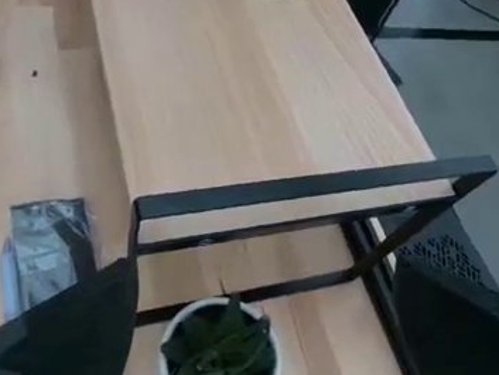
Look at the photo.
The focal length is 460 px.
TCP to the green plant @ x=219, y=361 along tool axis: 118 millimetres
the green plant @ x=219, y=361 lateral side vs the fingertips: left
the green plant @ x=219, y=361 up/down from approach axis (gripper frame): 127 millimetres down
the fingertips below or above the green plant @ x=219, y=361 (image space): above
